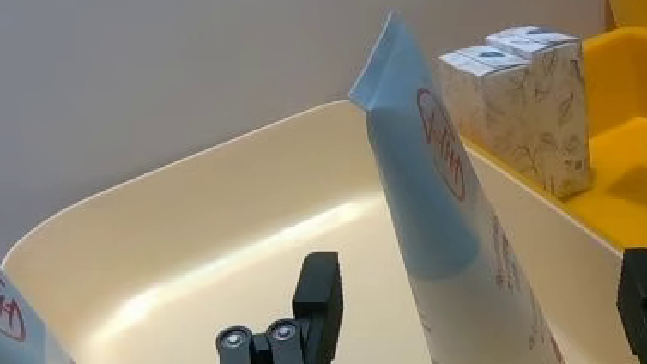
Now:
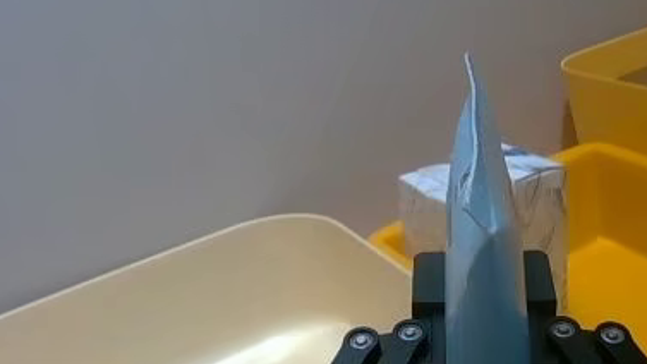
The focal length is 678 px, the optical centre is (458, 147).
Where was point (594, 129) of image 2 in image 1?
[630, 14]
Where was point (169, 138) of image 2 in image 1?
[251, 35]
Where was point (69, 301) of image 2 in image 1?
[184, 168]
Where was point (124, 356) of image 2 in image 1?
[229, 213]
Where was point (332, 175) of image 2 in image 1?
hidden
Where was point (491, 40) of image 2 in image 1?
out of view
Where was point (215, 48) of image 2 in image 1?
out of view
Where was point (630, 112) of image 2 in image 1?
out of view
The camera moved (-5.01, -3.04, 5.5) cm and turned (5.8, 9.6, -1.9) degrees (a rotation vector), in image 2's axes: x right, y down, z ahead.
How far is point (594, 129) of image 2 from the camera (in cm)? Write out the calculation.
Same point in image 1: (630, 14)
Lens distortion: small
Without the rotation = (630, 14) rotated by (-5.8, -9.6, 1.9) degrees = (514, 91)
Disparity in x = 514 − 594 = -80 px
Pixels from centre = 514 − 458 = 56 px
Depth = (focal length × move right − pixels from centre × move ahead) ÷ disparity = (678 × (-5.01) − 56 × 5.5) ÷ (-80) = (-3396.78 − 308) ÷ (-80) = -3704.78 ÷ (-80) = 46.3 cm
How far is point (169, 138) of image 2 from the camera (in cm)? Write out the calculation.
Same point in image 1: (251, 35)
Lens distortion: small
Without the rotation = (251, 35) rotated by (-5.8, -9.6, 1.9) degrees = (125, 90)
Disparity in y = 90 − 138 = -48 px
Pixels from centre = 90 − 147 = -57 px
Depth = (focal length × move down − pixels from centre × move ahead) ÷ disparity = (678 × (-3.04) − (-57) × 5.5) ÷ (-48) = (-2061.12 − (-313.5)) ÷ (-48) = -1747.62 ÷ (-48) = 36.4 cm
